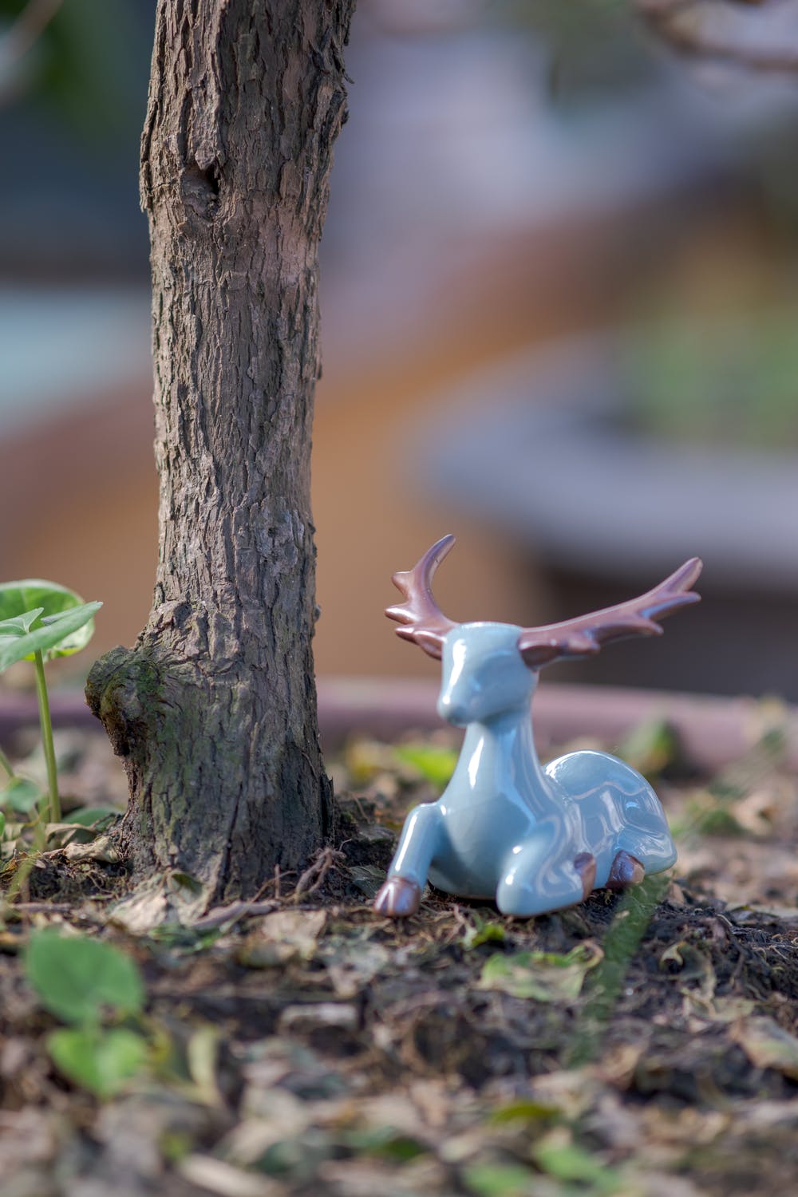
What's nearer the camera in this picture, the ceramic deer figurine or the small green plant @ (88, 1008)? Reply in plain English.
Should be the small green plant.
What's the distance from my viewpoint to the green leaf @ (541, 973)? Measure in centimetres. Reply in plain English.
Depth: 39 centimeters.
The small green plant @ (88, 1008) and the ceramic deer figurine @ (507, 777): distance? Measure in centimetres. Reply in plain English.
roughly 11 centimeters
